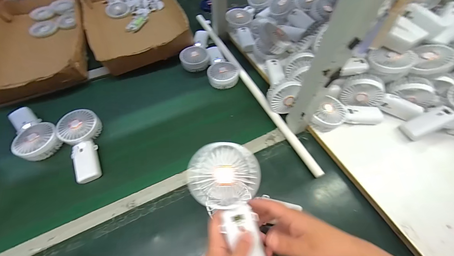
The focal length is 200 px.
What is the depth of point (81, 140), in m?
0.445
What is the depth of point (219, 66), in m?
0.605
